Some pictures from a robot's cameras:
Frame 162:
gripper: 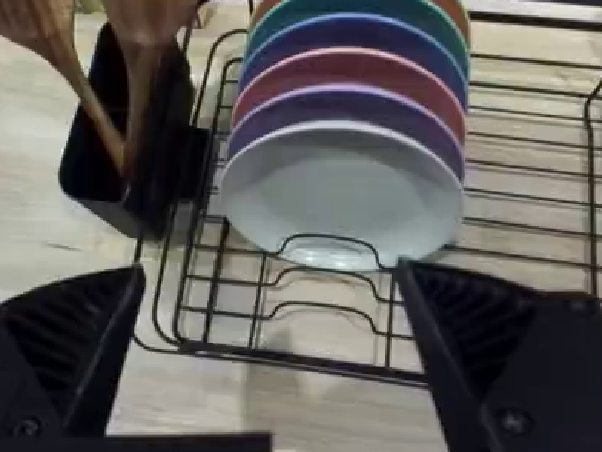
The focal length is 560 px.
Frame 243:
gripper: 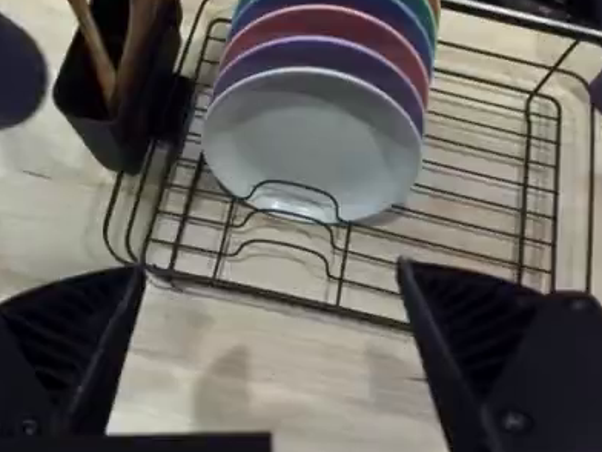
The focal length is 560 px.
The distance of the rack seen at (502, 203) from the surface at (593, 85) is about 0.178 m.
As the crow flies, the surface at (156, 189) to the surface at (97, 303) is 0.373 m.
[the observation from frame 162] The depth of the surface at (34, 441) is 0.102 m.
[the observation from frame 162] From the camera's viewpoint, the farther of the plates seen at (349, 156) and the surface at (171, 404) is the surface at (171, 404).
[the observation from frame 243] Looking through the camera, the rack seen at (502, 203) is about 0.567 m away.
